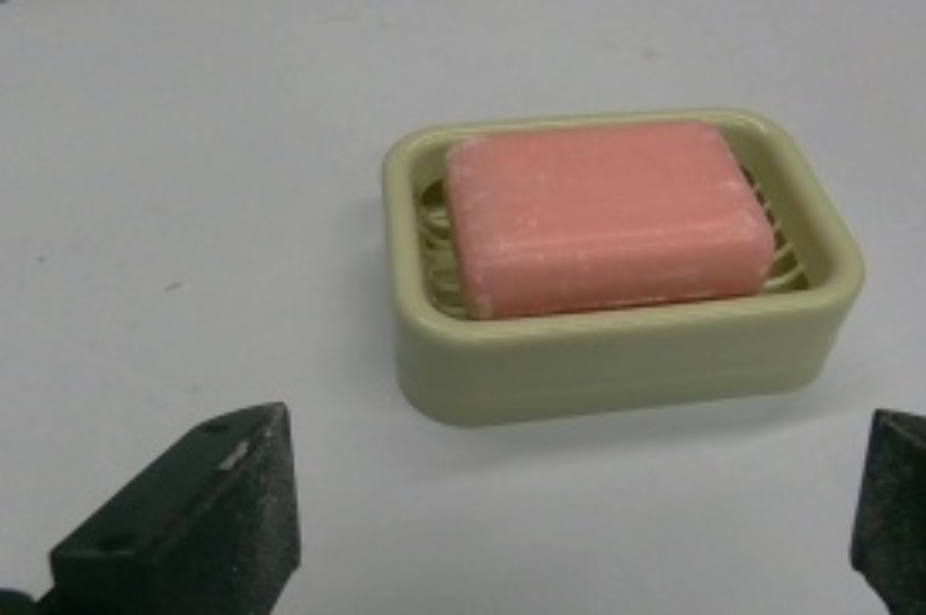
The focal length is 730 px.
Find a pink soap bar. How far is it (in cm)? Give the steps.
Pixel: (606, 214)
Endpoints: (454, 230), (753, 202)
Span in the image = sqrt((753 - 454)**2 + (230 - 202)**2) = 300 px
Physical span ~ 7.3 cm
Depth = focal length * physical span / span in the image = 730 * 7.3 / 300 = 17.8 cm
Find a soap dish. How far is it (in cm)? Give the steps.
Pixel: (512, 370)
Endpoints: (393, 281), (854, 245)
Span in the image = sqrt((854 - 393)**2 + (281 - 245)**2) = 462 px
Physical span ~ 11.7 cm
Depth = focal length * physical span / span in the image = 730 * 11.7 / 462 = 18.5 cm
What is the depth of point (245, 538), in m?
0.082
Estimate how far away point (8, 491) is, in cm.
17.7
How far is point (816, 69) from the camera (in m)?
0.297
